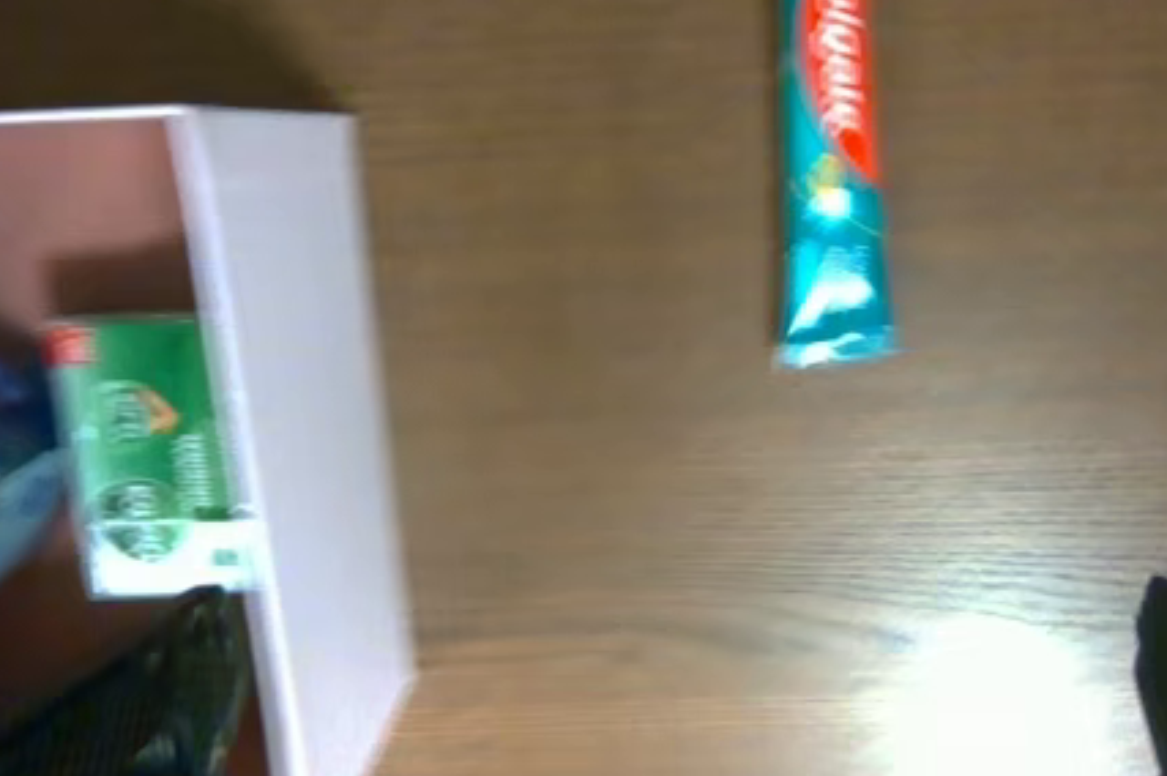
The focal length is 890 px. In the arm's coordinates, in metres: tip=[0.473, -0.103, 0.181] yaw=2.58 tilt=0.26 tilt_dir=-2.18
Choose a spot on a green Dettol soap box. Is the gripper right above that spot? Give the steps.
Green Dettol soap box: pixel (168, 528)
Spot straight below the gripper: (663, 319)
Offset right in the image ~ -0.149 m
Offset up in the image ~ -0.060 m
Image right, in the arm's axes = (cos(yaw), sin(yaw)) = (cos(2.58), sin(2.58)) = (-0.846, 0.533)
Image up, in the arm's axes = (-sin(yaw), cos(yaw)) = (-0.533, -0.846)
Move = offset right * image right + offset up * image up = -0.149 * (-0.846, 0.533) + (-0.060) * (-0.533, -0.846) = (0.158, -0.029) m
Target = tip + move = (0.473, -0.103) + (0.158, -0.029) = (0.631, -0.132) m
Distance to move = sqrt(0.158**2 + (-0.029)**2) = 0.161 m
Lined up (within 0.02 m)? 0.161 >= 0.02, so no
